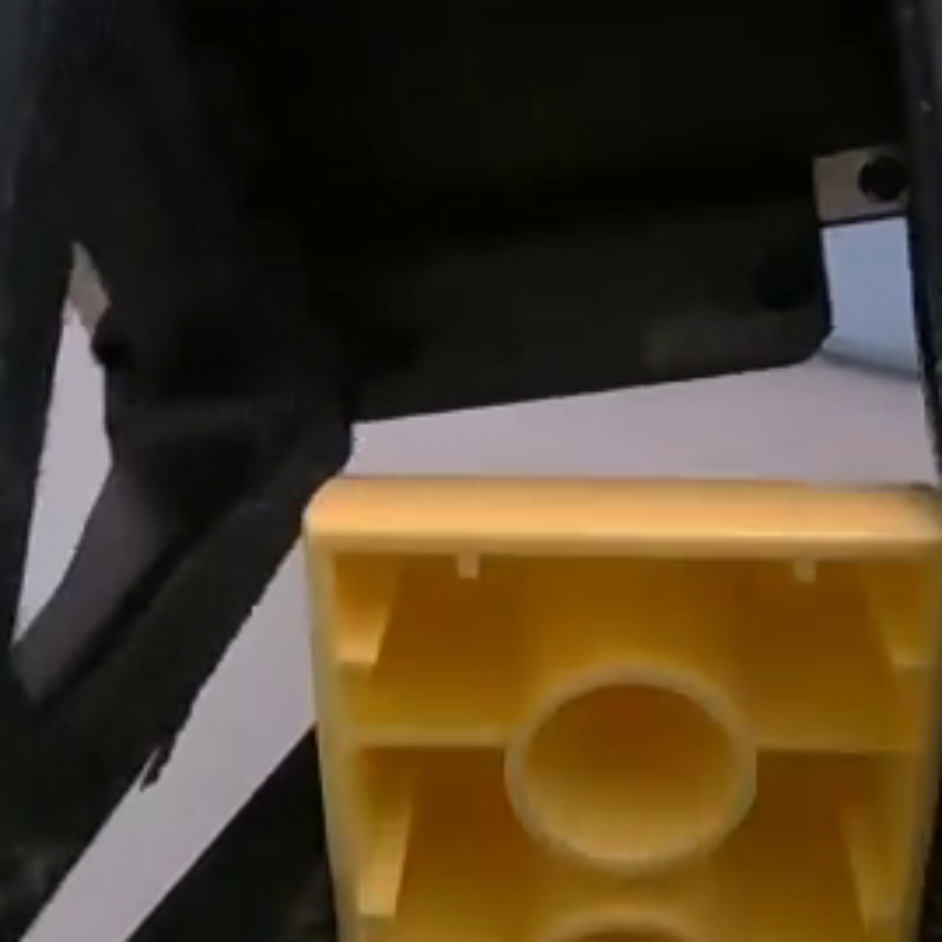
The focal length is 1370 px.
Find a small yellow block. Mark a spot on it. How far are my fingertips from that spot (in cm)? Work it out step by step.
Where the fingertips would meet: at (625, 779), depth ≈ 9.5 cm
Small yellow block: at (632, 716), depth ≈ 7.5 cm
Ahead = object depth − fingertip depth = 7.5 − 9.5 = -2.0 cm
Right of the fingertips ≈ 0.0 cm
Down from the fingertips ≈ -1.1 cm
Total distance = √(ahead² + right² + down²) = √((-2.0)² + 0.0² + (-1.1)²) = 2.3 cm
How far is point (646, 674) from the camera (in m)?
0.071
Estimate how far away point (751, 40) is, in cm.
12.2
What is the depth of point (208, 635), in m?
0.107
